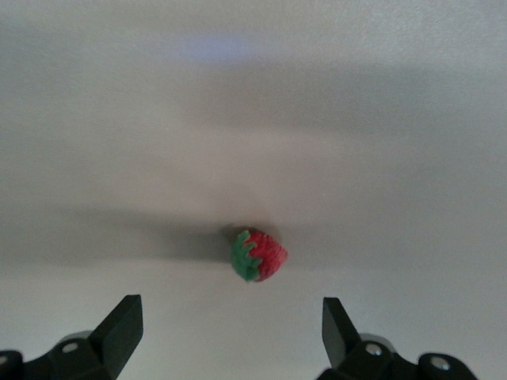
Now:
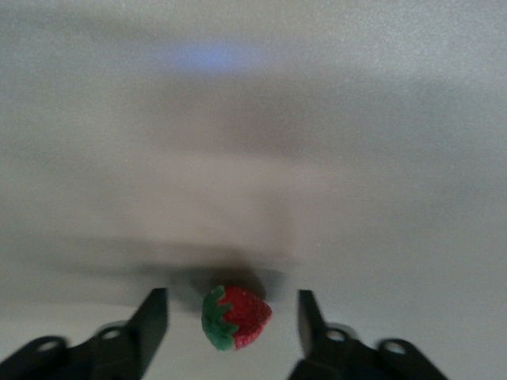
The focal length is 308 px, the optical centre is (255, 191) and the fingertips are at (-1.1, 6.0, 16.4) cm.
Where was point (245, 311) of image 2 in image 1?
[266, 249]
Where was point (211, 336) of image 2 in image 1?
[239, 269]
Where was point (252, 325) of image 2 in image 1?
[273, 260]
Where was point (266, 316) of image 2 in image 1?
[284, 255]
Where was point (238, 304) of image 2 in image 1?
[261, 243]
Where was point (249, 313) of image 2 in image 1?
[270, 251]
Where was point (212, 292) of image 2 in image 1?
[239, 236]
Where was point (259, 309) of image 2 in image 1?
[278, 250]
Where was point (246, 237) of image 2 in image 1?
[265, 193]
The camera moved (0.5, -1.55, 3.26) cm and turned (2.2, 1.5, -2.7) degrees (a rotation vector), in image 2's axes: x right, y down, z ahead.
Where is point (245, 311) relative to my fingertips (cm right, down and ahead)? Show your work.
Same point in image 1: (266, 249)
Lens distortion: small
Without the rotation = (266, 249) rotated by (-2.2, -1.5, 2.7) degrees = (255, 262)
Parallax in y = 262 - 311 = -49 px
Pixels from centre = 262 - 191 = 71 px
Depth = (focal length * move down - pixels from centre * move ahead) / parallax = (308 * (-1.55) - 71 * 3.26) / (-49) = (-477.4 - 231.46) / (-49) = -708.86 / (-49) = 14.5 cm
Right of the camera = (x - centre x) * depth / focal length = (245 - 255) * 14.5 / 308 = -0.5 cm
Down from the camera = (y - centre y) * depth / focal length = (311 - 191) * 14.5 / 308 = 5.6 cm
Offset = (right, down, depth) - fingertips = (-0.5, 5.6, 14.5) - (-1.1, 6.0, 16.4) = (0.6, -0.4, -1.9) cm
If I closed now, would that point be between the fingertips? yes
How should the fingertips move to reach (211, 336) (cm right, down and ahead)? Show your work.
Same point in image 1: (239, 269)
Lens distortion: small
Without the rotation = (239, 269) rotated by (-2.2, -1.5, 2.7) degrees = (227, 281)
Parallax in y = 281 - 336 = -55 px
Pixels from centre = 281 - 191 = 90 px
Depth = (focal length * move down - pixels from centre * move ahead) / parallax = (308 * (-1.55) - 90 * 3.26) / (-55) = (-477.4 - 293.4) / (-55) = -770.8 / (-55) = 14.0 cm
Right of the camera = (x - centre x) * depth / focal length = (211 - 255) * 14.0 / 308 = -2.0 cm
Down from the camera = (y - centre y) * depth / focal length = (336 - 191) * 14.0 / 308 = 6.6 cm
Offset = (right, down, depth) - fingertips = (-2.0, 6.6, 14.0) - (-1.1, 6.0, 16.4) = (-0.9, 0.6, -2.4) cm
If I closed now, would that point be between the fingertips? yes
